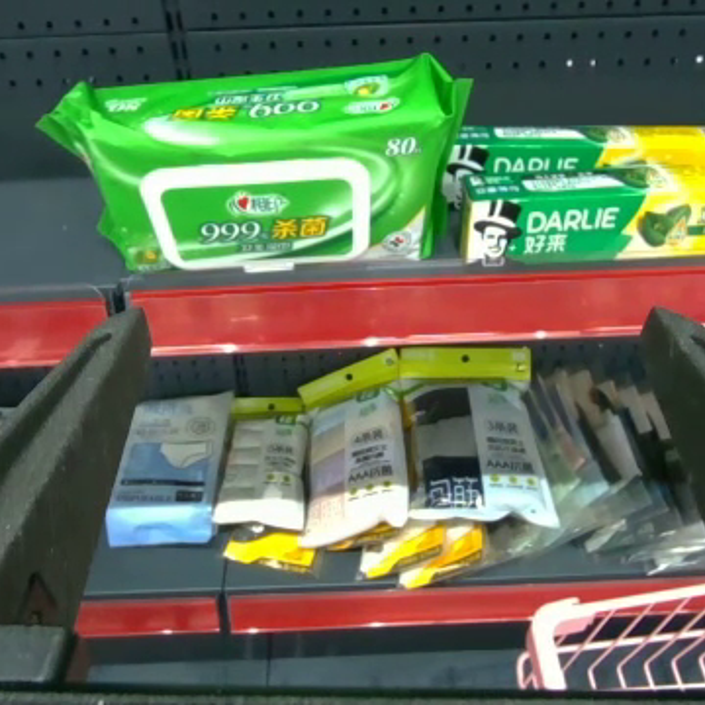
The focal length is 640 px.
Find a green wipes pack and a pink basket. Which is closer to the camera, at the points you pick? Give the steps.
Green wipes pack: at (269, 173), depth ≈ 32.1 cm
Pink basket: at (651, 643), depth ≈ 79.9 cm
Comparison: 32.1 < 79.9
Answer: green wipes pack
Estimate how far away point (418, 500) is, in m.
0.697
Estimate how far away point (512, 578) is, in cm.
74.3
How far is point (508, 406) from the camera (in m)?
0.783
